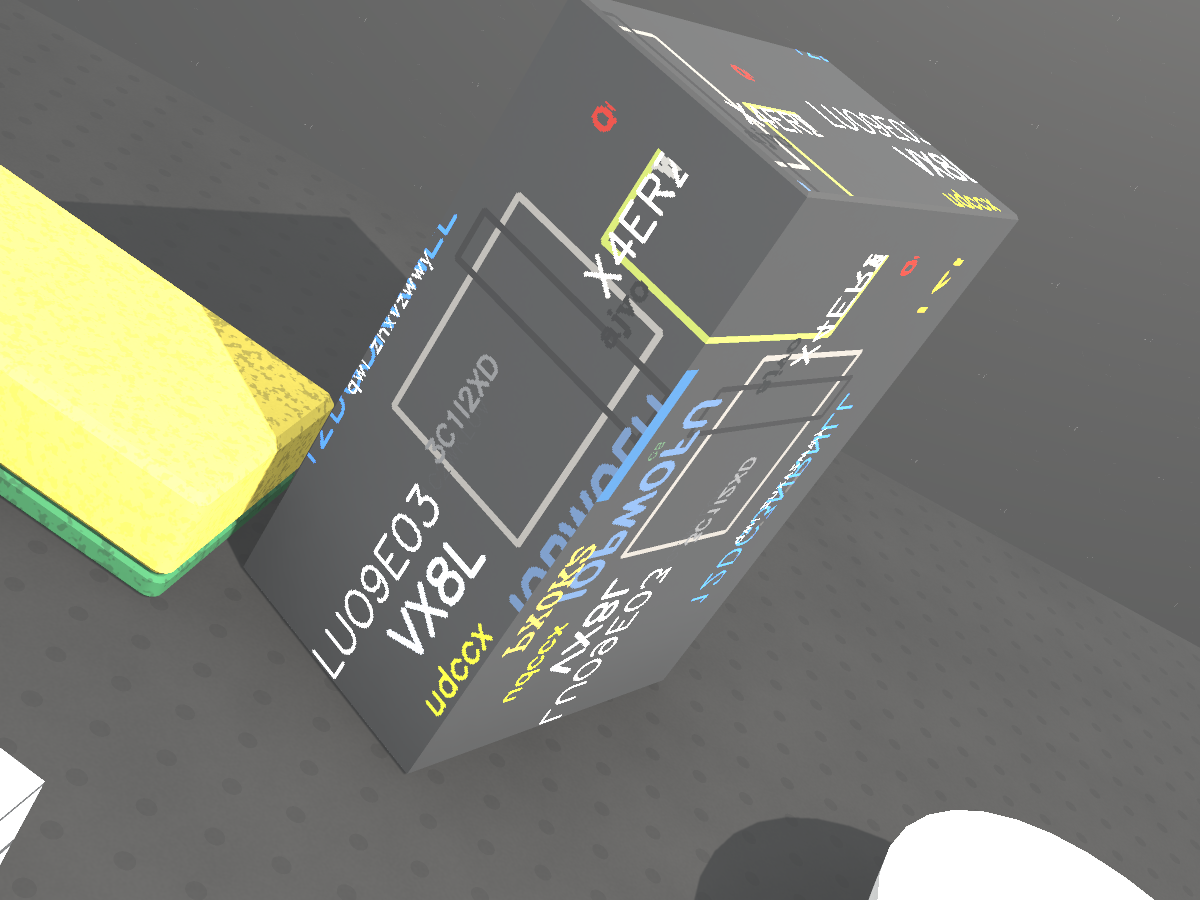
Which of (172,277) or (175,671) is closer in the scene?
(175,671)

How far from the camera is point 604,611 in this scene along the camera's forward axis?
342 millimetres

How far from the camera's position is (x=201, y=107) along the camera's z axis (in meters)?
0.54

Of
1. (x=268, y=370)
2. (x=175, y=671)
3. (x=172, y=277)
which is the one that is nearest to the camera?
(x=175, y=671)

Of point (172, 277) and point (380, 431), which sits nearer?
point (380, 431)

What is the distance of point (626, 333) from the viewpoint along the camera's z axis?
11.33 inches

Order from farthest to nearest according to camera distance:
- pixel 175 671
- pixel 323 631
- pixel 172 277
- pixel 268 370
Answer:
pixel 172 277, pixel 268 370, pixel 323 631, pixel 175 671

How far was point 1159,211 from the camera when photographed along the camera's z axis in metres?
0.74

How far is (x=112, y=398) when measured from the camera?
0.33 meters

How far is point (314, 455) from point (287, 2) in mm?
429

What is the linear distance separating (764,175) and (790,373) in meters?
0.06

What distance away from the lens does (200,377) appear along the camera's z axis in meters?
0.35

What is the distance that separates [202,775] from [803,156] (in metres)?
0.16

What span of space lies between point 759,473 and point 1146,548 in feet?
1.83

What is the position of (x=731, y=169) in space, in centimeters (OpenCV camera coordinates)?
(2.3, -4.9, 27.2)

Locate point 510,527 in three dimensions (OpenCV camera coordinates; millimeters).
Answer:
(-18, 15, 308)

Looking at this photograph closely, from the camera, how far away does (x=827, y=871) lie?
0.38 meters

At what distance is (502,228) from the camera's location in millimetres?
303

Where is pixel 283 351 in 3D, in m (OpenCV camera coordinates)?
(-0.090, -0.028, 0.440)

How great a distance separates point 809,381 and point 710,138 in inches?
2.80

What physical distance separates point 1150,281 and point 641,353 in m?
0.55

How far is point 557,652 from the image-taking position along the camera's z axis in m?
0.34
